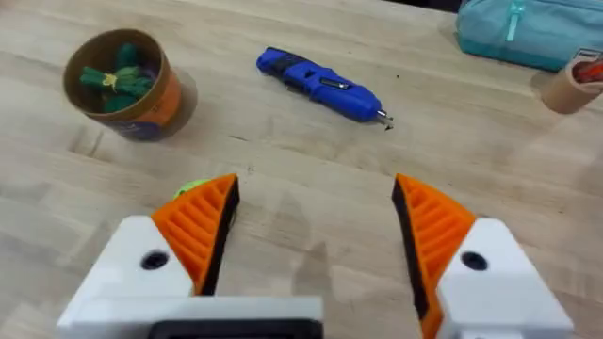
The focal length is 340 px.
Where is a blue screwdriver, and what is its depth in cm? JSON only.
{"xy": [313, 79], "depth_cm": 48.6}
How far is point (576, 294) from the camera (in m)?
0.452
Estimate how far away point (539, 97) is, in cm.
50.4
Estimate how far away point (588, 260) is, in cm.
45.9
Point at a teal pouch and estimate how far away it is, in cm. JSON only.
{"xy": [530, 33], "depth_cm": 47.4}
